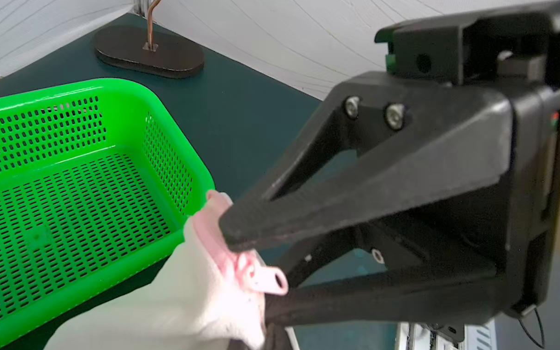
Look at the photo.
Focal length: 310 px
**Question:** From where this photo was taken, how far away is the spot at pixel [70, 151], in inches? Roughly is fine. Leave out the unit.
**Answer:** 17

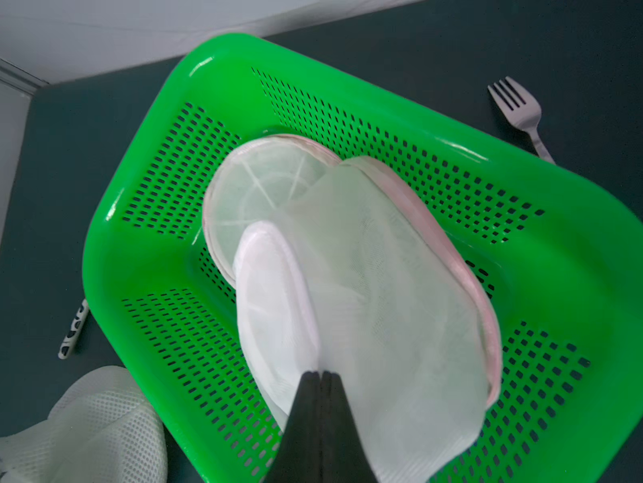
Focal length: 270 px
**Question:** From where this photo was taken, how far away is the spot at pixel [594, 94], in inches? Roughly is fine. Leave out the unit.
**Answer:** 9

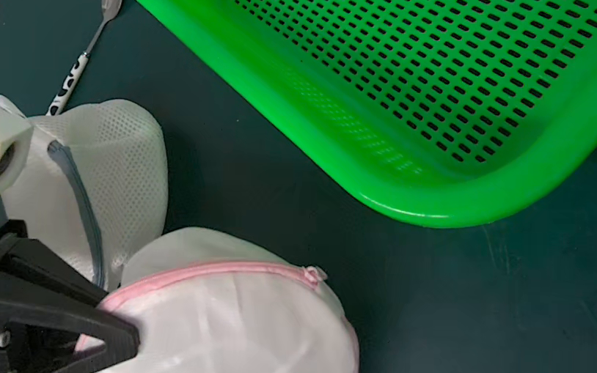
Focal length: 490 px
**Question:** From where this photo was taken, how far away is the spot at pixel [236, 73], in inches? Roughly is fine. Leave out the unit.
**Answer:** 12

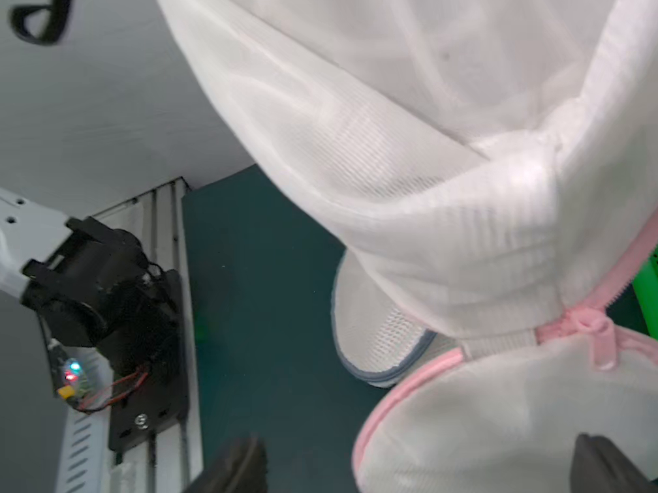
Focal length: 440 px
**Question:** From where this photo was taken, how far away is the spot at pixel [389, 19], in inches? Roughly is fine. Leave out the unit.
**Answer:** 5

